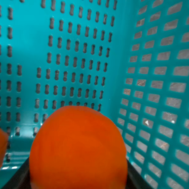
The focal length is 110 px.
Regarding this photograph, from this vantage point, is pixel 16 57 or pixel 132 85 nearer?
pixel 16 57

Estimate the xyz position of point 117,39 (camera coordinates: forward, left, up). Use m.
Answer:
(0.123, -0.024, 0.057)

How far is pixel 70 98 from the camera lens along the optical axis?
116 mm

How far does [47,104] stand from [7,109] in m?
0.039

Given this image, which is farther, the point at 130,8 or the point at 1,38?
the point at 130,8

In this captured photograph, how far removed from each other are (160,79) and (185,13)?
4.4cm

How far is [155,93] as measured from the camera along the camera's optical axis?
9.9 cm

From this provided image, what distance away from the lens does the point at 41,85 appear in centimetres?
10.3

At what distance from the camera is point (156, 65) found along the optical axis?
3.93 inches

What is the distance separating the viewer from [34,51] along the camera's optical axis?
95 mm

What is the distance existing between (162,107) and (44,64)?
111 millimetres

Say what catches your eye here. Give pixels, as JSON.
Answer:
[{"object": "teal basket", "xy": [163, 82]}, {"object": "orange", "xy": [77, 144]}]

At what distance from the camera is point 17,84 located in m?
0.095

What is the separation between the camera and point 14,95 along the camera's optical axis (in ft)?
0.313

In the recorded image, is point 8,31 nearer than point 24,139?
Yes

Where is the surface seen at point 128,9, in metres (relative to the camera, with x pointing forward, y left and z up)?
(0.120, -0.035, 0.084)

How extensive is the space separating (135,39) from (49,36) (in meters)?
0.089

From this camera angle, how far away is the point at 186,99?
8.2 cm
